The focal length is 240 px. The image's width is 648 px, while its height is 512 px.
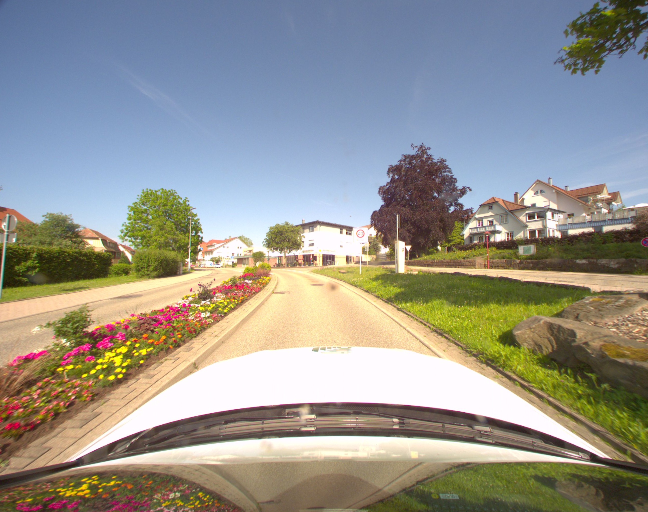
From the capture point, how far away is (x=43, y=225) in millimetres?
27568

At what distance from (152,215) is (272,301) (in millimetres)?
28272

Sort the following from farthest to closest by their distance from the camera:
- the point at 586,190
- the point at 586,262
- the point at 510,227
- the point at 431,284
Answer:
1. the point at 586,190
2. the point at 510,227
3. the point at 586,262
4. the point at 431,284

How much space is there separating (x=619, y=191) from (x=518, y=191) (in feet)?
85.2

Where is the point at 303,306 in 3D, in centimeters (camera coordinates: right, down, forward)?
(-79, 160, 753)

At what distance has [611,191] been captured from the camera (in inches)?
1931

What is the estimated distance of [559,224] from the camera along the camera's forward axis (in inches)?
1378

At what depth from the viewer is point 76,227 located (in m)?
28.2

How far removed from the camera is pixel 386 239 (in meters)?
34.7

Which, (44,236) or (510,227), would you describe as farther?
(510,227)

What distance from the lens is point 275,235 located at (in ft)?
139

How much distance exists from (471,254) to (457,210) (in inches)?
402

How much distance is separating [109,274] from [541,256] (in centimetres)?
3554

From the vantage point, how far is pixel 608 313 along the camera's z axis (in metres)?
3.40

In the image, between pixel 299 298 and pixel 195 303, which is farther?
pixel 299 298

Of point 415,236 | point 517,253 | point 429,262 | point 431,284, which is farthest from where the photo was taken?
point 415,236

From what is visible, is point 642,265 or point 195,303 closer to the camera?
point 195,303

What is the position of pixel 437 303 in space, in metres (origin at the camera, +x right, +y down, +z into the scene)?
(2.66, 1.17, 5.92)

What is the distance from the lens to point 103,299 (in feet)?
32.1

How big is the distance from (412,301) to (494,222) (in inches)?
1671

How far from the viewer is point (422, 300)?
654 centimetres

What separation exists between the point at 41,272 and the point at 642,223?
5141 cm

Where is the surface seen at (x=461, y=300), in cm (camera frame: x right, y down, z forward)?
(331, 112, 605)
